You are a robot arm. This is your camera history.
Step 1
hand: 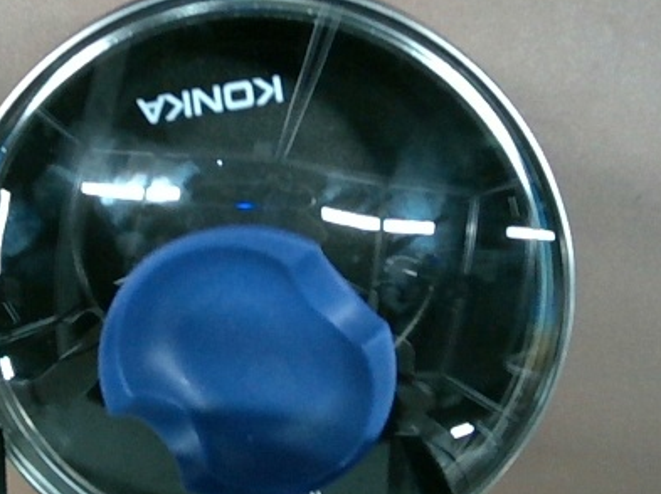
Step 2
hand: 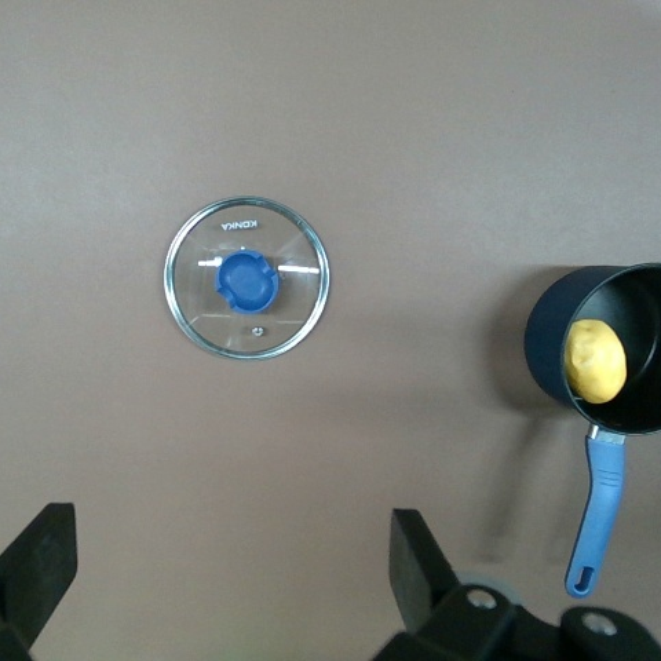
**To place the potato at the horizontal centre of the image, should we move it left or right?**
Left

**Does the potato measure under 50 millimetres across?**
No

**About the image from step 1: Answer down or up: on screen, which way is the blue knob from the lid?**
Down

